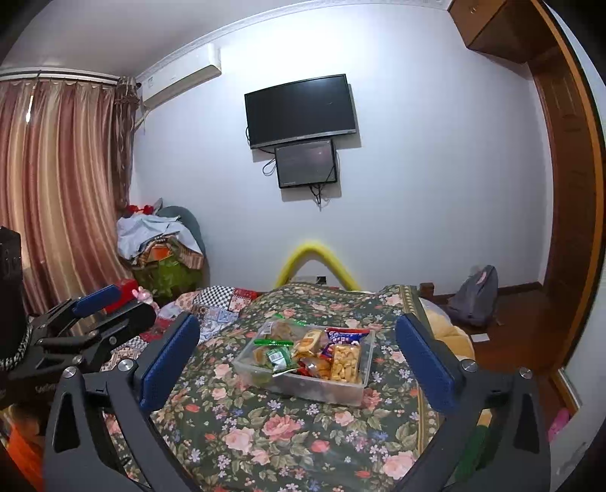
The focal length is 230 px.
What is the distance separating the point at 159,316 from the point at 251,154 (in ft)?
4.08

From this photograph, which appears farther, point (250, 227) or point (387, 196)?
point (250, 227)

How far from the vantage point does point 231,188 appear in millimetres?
1698

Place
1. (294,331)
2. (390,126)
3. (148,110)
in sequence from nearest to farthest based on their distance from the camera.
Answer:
(294,331) < (390,126) < (148,110)

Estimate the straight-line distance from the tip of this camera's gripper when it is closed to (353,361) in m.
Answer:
0.30

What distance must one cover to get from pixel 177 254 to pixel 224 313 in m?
0.80

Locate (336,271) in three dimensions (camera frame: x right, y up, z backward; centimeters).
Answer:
(29.2, -14.8, -168.3)

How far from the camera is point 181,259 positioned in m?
1.65

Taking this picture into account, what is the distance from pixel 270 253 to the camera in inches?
69.65

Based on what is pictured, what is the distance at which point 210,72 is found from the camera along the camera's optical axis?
4.554 feet

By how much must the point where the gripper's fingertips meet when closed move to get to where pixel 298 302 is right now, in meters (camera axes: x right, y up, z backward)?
(0.007, -0.139, -0.653)

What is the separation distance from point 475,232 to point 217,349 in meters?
1.76

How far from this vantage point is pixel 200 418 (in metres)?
0.34

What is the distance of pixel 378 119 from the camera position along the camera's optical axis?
130.7 centimetres

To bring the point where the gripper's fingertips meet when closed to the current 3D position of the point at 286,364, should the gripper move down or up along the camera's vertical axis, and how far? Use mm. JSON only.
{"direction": "down", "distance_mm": 165}

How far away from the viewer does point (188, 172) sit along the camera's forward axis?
1752 millimetres

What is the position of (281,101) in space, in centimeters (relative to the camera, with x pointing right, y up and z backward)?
(-10.2, 101.3, -135.2)

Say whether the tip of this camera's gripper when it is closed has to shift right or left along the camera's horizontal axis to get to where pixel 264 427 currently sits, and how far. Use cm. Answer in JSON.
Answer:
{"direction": "left", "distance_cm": 5.7}

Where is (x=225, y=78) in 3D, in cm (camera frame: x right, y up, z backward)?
(-56.6, 138.6, -143.6)

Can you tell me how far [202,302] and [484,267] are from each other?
1855 mm

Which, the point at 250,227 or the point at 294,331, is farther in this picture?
the point at 250,227

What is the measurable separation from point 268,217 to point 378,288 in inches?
37.98

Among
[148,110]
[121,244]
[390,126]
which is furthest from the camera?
[148,110]

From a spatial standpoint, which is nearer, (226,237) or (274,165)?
(274,165)

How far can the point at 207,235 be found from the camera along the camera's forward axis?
73.24 inches

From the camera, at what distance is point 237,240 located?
5.924 feet

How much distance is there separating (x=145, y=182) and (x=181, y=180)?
51.9cm
